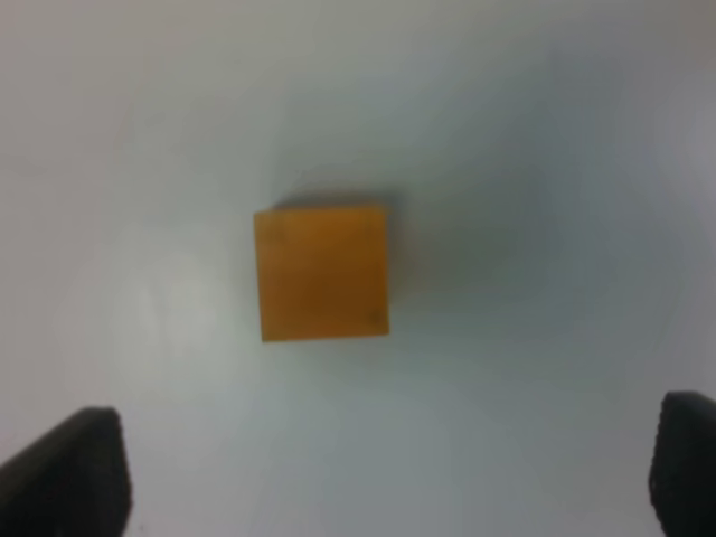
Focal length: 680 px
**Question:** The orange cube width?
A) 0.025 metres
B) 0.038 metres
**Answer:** B) 0.038 metres

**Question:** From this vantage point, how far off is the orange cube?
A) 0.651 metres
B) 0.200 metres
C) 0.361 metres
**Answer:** B) 0.200 metres

